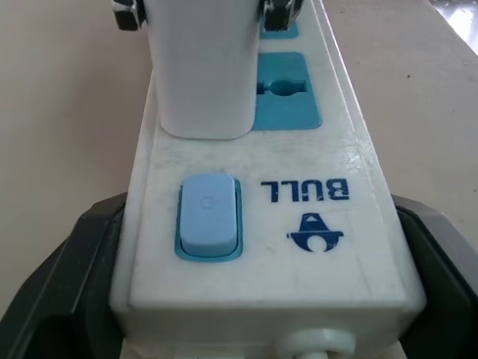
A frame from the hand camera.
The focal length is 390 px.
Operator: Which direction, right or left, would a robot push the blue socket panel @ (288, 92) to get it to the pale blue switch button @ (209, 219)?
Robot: Left.
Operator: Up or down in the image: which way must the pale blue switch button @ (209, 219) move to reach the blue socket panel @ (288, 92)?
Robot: Up.
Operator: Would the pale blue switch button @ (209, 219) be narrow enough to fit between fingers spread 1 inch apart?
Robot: Yes.
